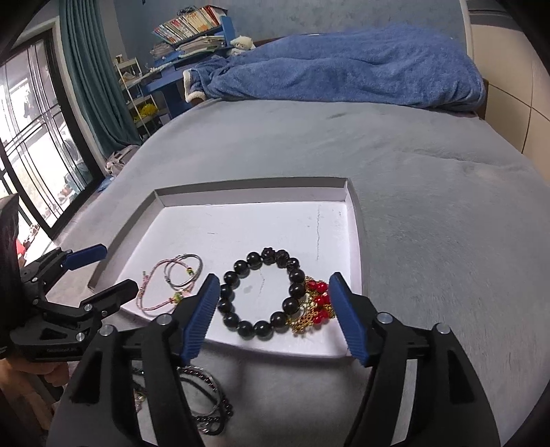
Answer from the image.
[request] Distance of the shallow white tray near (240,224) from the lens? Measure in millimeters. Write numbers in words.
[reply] two hundred fifty-six millimetres
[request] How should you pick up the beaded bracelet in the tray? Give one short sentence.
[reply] I should grip it gently by a few beads and lift slowly so the string doesn't snap or snag on the jewellery beside it.
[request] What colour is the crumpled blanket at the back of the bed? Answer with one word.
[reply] Blue
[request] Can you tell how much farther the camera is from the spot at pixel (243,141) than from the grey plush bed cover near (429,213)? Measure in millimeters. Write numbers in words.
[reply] two hundred fifty-one millimetres
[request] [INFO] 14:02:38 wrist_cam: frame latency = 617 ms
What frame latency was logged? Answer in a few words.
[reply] 617 ms
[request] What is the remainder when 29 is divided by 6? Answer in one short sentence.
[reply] The remainder is 5.
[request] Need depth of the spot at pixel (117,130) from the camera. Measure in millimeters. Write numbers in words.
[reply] one thousand four hundred thirty-seven millimetres
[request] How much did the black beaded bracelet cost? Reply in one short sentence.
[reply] I can't tell what the bracelet cost from a photo.
